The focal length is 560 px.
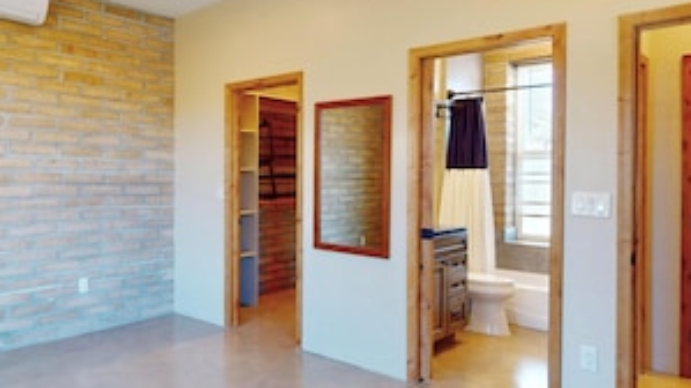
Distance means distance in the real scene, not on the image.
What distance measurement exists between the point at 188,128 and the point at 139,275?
141cm

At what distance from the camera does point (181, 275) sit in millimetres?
4997

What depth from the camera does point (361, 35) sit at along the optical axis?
3.83 m

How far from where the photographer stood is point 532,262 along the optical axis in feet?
19.1

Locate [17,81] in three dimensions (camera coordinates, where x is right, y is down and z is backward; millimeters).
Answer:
(-2466, -845, -3723)

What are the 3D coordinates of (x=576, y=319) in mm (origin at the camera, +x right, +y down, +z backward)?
(1086, 620, -3119)

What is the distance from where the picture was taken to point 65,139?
161 inches

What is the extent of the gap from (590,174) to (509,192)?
2.94 metres

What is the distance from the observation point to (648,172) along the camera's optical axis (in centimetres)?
414

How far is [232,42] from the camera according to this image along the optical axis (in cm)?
457

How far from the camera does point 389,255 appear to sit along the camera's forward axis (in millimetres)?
3753

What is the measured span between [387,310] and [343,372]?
507mm

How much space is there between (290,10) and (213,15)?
2.93 feet

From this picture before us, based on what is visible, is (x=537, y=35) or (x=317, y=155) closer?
(x=537, y=35)

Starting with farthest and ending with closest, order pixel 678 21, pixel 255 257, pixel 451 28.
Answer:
pixel 255 257, pixel 451 28, pixel 678 21

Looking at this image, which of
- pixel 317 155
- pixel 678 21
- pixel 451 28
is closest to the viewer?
pixel 678 21

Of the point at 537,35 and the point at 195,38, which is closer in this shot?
the point at 537,35

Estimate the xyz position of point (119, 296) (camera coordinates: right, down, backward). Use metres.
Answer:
(-1.98, 0.90, -4.55)

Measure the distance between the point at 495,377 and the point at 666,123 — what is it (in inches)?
77.0

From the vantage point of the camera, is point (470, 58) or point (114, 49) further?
point (470, 58)

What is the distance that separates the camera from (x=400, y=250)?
3.71 m

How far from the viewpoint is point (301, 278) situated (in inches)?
165

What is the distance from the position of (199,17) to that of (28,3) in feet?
5.13
